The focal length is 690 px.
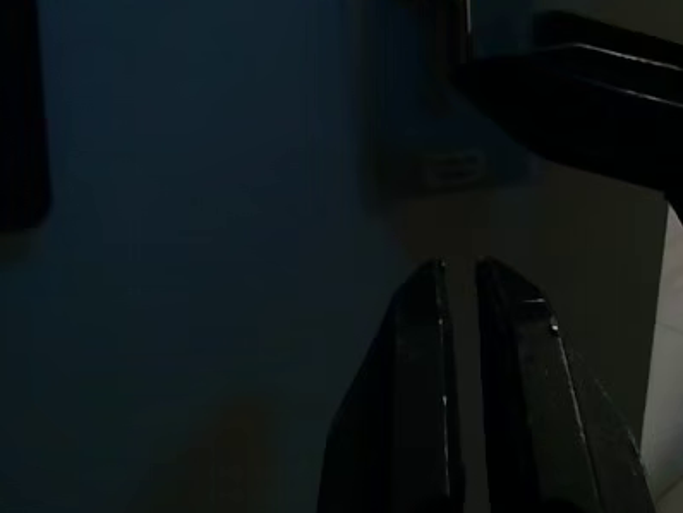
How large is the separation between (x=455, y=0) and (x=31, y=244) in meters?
0.132

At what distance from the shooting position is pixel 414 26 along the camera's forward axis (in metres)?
0.208

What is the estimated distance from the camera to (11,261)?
0.170 meters

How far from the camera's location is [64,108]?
0.165 metres

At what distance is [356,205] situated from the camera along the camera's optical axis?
0.732 feet

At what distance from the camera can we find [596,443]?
0.073 meters

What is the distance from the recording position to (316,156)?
209 mm

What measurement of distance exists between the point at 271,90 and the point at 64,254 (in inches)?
2.71

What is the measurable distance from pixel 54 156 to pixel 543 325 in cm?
12.7

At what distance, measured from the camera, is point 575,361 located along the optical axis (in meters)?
0.083

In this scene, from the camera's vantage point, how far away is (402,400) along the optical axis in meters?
0.079

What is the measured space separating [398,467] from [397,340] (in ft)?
0.066

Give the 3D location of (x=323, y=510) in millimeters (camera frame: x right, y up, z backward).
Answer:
(-2, -27, -76)

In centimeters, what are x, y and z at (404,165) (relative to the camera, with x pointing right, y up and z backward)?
(2.1, 3.0, -22.8)

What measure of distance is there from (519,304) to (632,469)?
0.086ft

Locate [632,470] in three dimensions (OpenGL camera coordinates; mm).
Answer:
(30, -22, -71)

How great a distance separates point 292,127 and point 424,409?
137 millimetres

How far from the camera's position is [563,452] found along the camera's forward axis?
0.233ft
